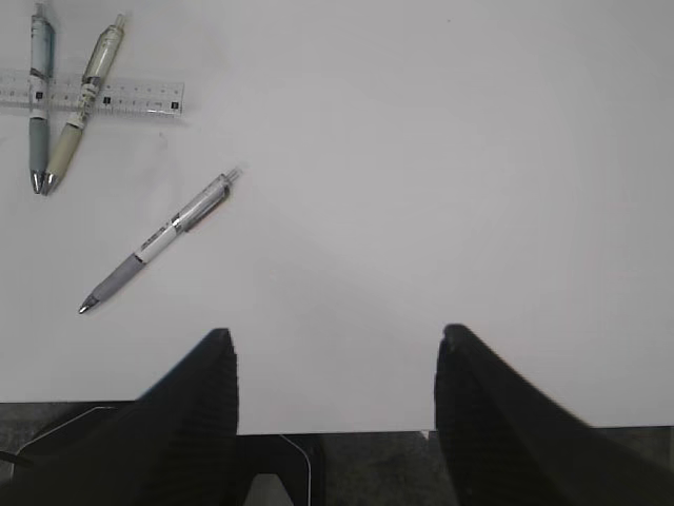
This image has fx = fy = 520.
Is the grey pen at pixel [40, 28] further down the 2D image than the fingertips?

no

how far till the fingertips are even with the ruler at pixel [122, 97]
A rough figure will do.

30 centimeters

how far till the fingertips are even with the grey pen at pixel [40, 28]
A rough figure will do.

33 centimeters

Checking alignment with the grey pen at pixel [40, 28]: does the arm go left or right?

left

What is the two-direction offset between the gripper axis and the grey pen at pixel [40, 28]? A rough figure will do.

21 centimeters left, 5 centimeters up

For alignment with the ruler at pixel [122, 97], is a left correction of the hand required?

yes

